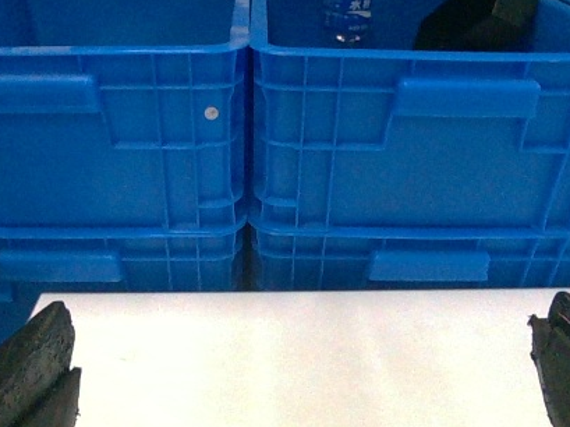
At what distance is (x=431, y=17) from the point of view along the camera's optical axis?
74.7 cm

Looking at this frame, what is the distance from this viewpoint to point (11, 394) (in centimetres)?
8.1

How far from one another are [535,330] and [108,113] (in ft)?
1.137

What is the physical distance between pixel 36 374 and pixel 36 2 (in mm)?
760

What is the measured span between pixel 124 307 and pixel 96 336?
3.7cm

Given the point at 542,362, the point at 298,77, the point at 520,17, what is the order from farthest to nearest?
the point at 520,17
the point at 298,77
the point at 542,362

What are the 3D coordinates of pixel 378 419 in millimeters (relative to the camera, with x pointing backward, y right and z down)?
(-387, 62, 139)

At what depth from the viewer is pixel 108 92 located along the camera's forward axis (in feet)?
1.299

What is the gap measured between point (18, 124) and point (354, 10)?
442mm

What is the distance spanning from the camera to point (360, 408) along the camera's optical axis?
0.394 meters

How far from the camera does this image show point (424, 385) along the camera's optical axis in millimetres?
412

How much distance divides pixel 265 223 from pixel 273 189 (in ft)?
0.109

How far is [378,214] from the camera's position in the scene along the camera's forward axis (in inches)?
18.82

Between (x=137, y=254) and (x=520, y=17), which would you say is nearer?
(x=137, y=254)

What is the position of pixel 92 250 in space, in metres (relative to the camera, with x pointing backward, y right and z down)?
(-0.469, -0.162, 0.031)

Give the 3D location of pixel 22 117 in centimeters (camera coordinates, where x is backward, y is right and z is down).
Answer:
(-40.2, -19.2, -7.0)

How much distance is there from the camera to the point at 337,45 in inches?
28.73

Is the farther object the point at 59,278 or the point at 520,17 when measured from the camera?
the point at 520,17

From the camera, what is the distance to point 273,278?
513 mm

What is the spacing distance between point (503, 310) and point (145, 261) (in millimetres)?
305

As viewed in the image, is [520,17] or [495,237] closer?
[495,237]

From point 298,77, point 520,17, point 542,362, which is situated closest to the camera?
point 542,362

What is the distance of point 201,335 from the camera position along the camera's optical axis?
44.3 cm
